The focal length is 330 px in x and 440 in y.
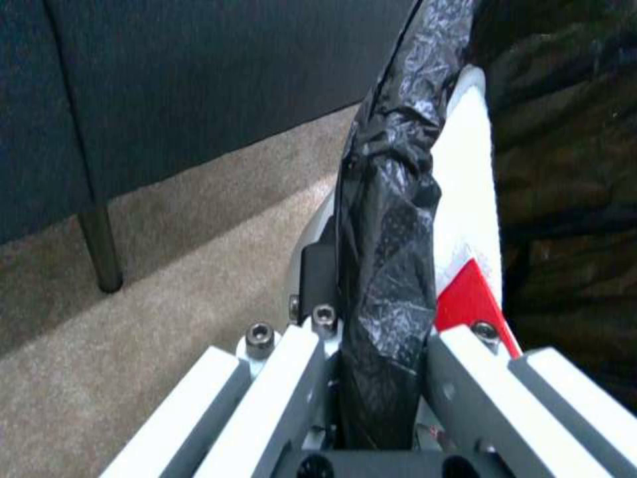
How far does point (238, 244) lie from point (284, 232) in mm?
78

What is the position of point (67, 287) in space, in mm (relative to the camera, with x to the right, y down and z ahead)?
(-330, 49, 427)

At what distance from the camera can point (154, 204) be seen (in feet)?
1.641

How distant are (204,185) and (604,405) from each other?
537 millimetres

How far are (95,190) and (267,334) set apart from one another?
0.780ft

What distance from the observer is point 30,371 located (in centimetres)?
38.6

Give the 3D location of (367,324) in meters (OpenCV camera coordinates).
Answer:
(0.014, 0.018, 0.090)

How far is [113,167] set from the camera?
0.257m

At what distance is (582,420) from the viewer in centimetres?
6.5

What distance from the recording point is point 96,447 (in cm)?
37.9

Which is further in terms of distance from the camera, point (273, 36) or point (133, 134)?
point (273, 36)

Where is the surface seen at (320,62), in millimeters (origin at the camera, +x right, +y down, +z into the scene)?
(4, -142, 351)

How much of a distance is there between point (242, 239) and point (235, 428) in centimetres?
47.2

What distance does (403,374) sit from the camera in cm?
8.7

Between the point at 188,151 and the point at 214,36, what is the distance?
0.283ft

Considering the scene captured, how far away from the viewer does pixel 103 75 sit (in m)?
0.210

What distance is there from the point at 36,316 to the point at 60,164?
27.3 centimetres

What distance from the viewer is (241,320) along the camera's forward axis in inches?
19.09

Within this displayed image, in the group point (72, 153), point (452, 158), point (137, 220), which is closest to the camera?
point (452, 158)

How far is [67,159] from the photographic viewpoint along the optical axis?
0.227 metres

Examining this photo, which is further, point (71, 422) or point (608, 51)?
point (71, 422)

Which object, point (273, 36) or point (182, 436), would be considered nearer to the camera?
point (182, 436)

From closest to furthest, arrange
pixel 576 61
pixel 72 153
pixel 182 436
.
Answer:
pixel 182 436
pixel 576 61
pixel 72 153
